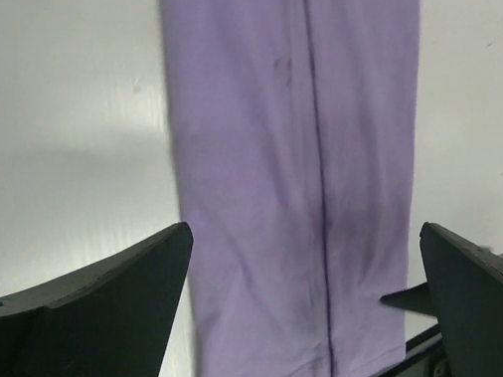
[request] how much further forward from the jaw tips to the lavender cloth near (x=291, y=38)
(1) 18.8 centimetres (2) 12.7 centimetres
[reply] (1)
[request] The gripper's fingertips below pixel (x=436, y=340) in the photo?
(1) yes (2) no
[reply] (2)
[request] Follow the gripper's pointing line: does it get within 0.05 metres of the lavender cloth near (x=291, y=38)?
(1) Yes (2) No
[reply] (1)
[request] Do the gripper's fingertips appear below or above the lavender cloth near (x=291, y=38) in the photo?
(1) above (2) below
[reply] (2)
